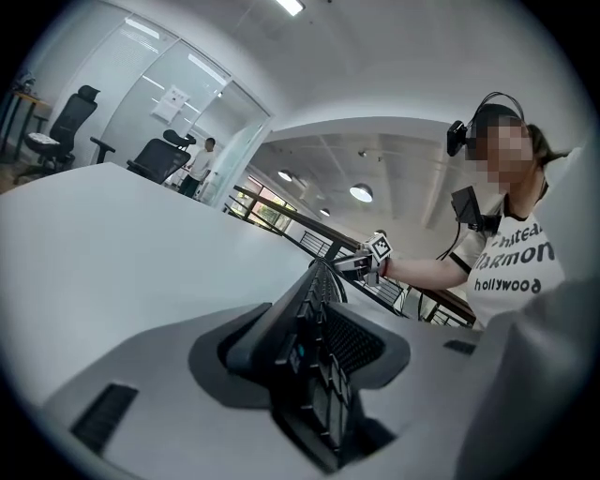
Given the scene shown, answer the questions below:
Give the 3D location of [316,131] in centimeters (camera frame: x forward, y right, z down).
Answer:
(165.7, 23.9, -143.2)

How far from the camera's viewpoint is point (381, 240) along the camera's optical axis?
393 mm

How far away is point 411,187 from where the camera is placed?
10.331 feet

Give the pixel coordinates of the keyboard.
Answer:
[314, 310]

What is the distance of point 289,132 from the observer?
6.471ft

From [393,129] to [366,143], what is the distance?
2281 mm

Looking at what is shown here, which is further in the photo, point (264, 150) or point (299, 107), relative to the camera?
point (264, 150)

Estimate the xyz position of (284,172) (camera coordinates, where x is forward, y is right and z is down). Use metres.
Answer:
(4.339, -0.460, -2.111)

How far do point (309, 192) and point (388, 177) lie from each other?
9.331 feet

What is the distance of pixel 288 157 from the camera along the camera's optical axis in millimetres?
5106

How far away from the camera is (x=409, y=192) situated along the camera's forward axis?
3335mm

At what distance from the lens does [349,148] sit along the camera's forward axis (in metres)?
3.258

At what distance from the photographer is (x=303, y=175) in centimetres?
551.3

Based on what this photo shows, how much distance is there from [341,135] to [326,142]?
58.1cm

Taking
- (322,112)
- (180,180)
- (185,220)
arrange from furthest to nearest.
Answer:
(180,180), (322,112), (185,220)

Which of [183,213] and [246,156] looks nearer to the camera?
[183,213]

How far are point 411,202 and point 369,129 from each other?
363.9cm

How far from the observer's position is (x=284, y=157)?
5137 mm
